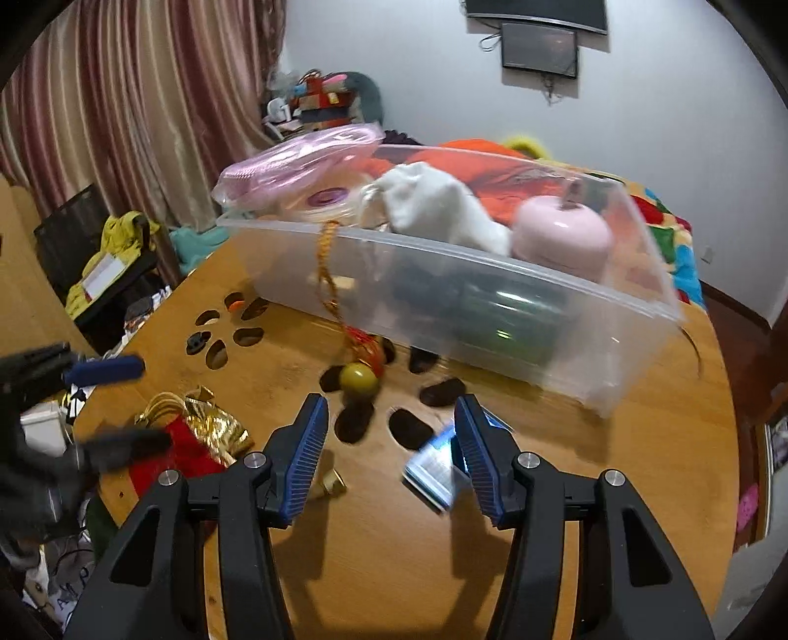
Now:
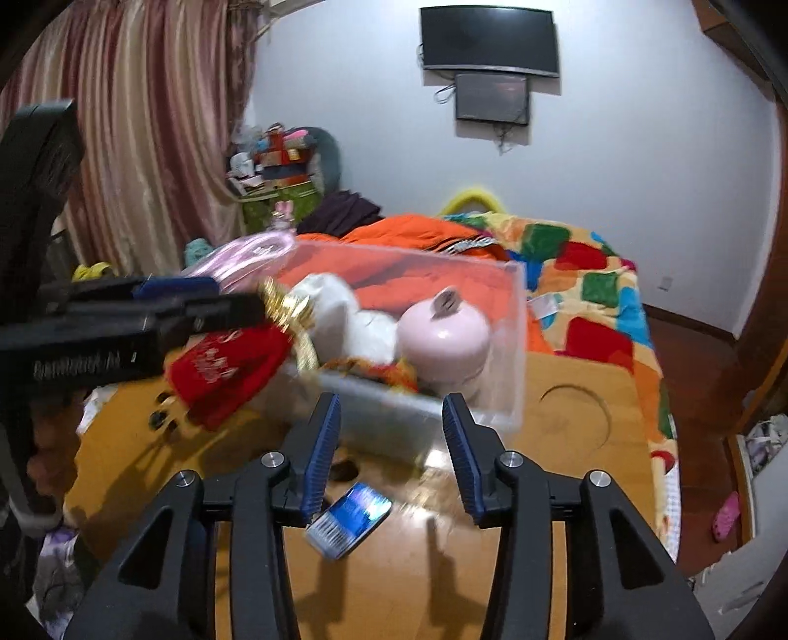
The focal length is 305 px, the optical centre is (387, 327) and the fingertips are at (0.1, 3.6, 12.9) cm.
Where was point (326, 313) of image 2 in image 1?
[433, 195]
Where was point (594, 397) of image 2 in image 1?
[683, 332]
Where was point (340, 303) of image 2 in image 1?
[449, 185]
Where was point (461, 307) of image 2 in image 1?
[581, 204]
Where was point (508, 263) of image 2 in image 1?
[606, 180]
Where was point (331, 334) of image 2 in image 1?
[441, 214]
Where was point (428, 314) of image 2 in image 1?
[551, 204]
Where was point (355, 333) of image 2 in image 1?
[473, 213]
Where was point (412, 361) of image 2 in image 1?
[536, 251]
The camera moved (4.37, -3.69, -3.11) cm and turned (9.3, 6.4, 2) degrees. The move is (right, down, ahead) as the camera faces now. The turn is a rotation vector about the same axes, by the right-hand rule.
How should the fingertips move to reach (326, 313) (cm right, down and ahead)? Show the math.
In image 1: (433, 195)
Lens distortion: small
Corrected for the turn = (433, 195) rotated by (-9.3, -6.4, -2) degrees = (394, 251)
Shift in x = 394 − 326 = 68 px
Pixels from centre = 394 − 387 = 7 px
Depth = (focal length × move right − pixels from centre × move ahead) ÷ shift = (305 × 4.37 − 7 × (-3.11)) ÷ 68 = (1332.85 − (-21.77)) ÷ 68 = 1354.62 ÷ 68 = 19.9 cm
Right of the camera = (x − centre x) × depth ÷ focal length = (326 − 387) × 19.9 ÷ 305 = -4.0 cm
Down from the camera = (y − centre y) × depth ÷ focal length = (313 − 327) × 19.9 ÷ 305 = -0.9 cm
From the fingertips = (right, down, depth) − fingertips = (-4.0, -0.9, 19.9) − (0.1, 3.6, 12.9) = (-4.1, -4.5, 7.0) cm
Would closing now pinch that exact spot? no
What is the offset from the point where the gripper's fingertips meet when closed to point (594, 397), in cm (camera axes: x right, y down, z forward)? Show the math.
In image 1: (683, 332)
Lens distortion: too large to triangulate
Depth by eye ≈ 21.5 cm
Right of the camera ≈ 17.9 cm
Down from the camera ≈ 6.1 cm
From the fingertips = (right, down, depth) − fingertips = (17.9, 6.1, 21.5) − (0.1, 3.6, 12.9) = (17.8, 2.5, 8.6) cm
Would closing now pinch that exact spot? no
